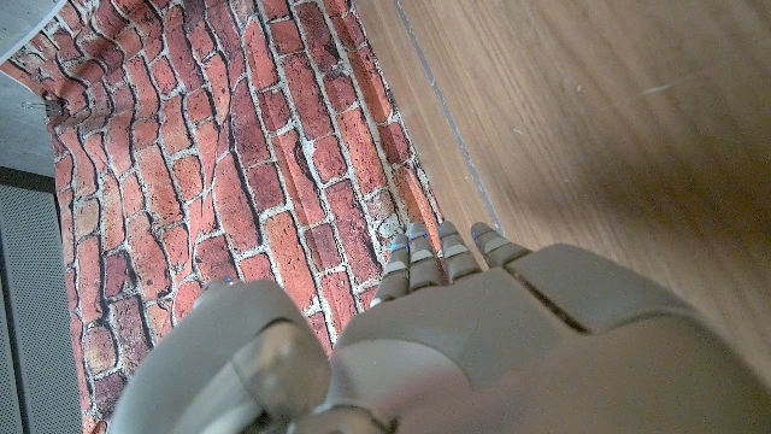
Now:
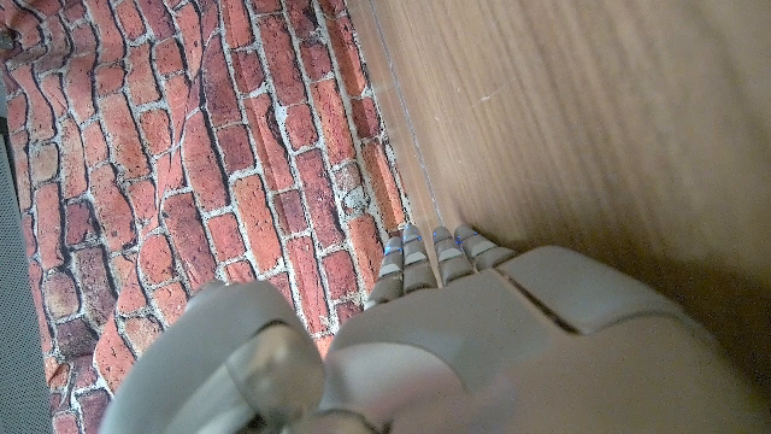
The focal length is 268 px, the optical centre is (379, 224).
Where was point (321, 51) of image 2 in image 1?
[344, 82]
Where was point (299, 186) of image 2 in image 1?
[330, 219]
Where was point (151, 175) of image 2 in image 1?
[184, 221]
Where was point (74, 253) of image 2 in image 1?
[112, 305]
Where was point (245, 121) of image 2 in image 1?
[273, 158]
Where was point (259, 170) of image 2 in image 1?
[289, 206]
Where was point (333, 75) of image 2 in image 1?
[358, 104]
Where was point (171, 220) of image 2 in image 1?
[204, 265]
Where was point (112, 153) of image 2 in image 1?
[148, 203]
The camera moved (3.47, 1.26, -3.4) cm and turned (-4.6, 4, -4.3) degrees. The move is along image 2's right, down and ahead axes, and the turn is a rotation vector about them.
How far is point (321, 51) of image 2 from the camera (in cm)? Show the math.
Same point in image 1: (344, 82)
Lens distortion: small, but non-square pixels can throw off triangulation
Depth ≈ 58.5 cm
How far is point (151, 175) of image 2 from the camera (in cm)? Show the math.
Same point in image 1: (184, 221)
Lens distortion: small
Corrected for the turn = (184, 221) rotated by (4.6, -4, 4.3) degrees = (154, 182)
Parallax in y = 182 - 175 = 7 px, too small to triangulate
Depth ≈ 61.0 cm
